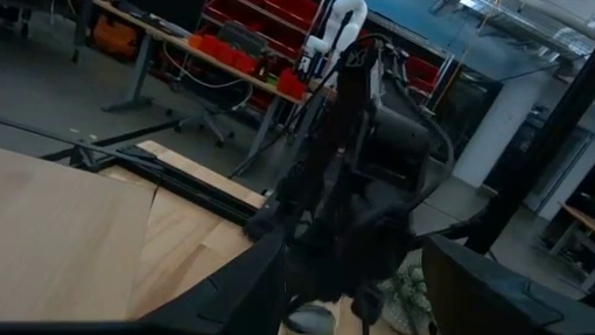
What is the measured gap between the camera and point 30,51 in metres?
3.90

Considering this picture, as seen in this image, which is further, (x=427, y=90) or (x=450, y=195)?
(x=450, y=195)

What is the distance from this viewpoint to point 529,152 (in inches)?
26.03

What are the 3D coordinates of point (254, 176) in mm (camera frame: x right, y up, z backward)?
(-369, -86, -3385)

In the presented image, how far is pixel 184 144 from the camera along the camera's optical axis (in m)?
3.43

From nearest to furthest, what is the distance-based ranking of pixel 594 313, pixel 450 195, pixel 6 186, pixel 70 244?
pixel 594 313, pixel 70 244, pixel 6 186, pixel 450 195

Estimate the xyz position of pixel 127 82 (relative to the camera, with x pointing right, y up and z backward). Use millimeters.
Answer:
(-1865, 936, -4365)

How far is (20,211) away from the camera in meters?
0.36

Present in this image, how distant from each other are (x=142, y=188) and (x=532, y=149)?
645 millimetres

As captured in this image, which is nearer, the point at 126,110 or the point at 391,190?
the point at 391,190

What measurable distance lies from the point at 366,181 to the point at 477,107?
5670mm

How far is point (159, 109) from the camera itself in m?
4.03

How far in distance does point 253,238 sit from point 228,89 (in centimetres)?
300.3

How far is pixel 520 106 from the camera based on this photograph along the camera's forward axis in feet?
17.22

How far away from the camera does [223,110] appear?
3.74m

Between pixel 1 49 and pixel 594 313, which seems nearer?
pixel 594 313

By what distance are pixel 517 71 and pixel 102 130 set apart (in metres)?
5.24

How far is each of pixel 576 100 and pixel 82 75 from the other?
4.28 metres

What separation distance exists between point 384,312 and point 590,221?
17.460 ft

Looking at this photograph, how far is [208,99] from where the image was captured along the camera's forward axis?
3648 millimetres

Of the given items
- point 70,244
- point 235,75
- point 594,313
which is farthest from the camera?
point 235,75

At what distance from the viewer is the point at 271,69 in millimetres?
3414

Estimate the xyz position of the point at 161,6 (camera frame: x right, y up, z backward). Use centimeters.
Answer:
(-141.2, 168.1, -414.5)
